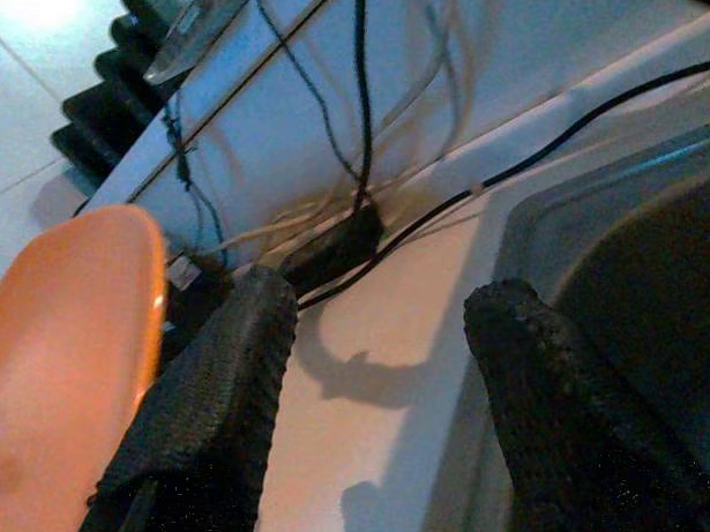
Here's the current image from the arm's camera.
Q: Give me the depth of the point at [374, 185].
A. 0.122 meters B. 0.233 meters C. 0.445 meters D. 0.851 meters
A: C.
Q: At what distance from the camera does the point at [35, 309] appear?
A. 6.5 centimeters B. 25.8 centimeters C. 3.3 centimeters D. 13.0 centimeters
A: B.
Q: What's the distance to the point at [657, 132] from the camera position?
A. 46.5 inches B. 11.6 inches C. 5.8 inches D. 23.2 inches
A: B.
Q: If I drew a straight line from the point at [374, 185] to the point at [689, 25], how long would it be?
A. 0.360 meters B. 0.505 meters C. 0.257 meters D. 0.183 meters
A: C.
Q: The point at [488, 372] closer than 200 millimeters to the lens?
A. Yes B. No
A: A.
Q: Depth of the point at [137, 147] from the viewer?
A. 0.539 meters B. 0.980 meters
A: A.
